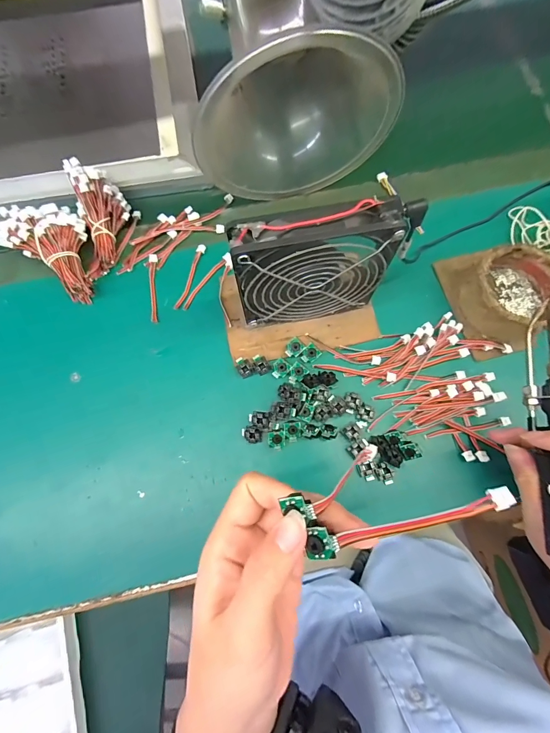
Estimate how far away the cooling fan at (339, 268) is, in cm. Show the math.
Endpoints: (227, 239), (428, 206)
Physical span ≈ 16.6 cm
Apparent span = √((428 − 227)² + (239 − 206)²) = 204 px
Focal length ≈ 340 px
Depth = focal length × physical span ÷ apparent span = 340 × 16.6 ÷ 204 = 27.7 cm
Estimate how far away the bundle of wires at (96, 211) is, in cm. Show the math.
Endpoints: (71, 157), (99, 277)
Physical span ≈ 12.7 cm
Apparent span = √((99 − 71)² + (277 − 157)²) = 123 px
Depth = focal length × physical span ÷ apparent span = 340 × 12.7 ÷ 123 = 35.1 cm
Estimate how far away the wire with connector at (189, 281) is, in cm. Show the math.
Endpoints: (203, 244), (178, 309)
Physical span ≈ 7.2 cm
Apparent span = √((203 − 178)² + (309 − 244)²) = 70 px
Depth = focal length × physical span ÷ apparent span = 340 × 7.2 ÷ 70 = 35.0 cm
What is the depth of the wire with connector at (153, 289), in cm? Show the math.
Endpoints: (152, 253), (153, 323)
Physical span ≈ 7.0 cm
Apparent span = √((153 − 152)² + (323 − 253)²) = 70 px
Depth = focal length × physical span ÷ apparent span = 340 × 7.0 ÷ 70 = 34.0 cm
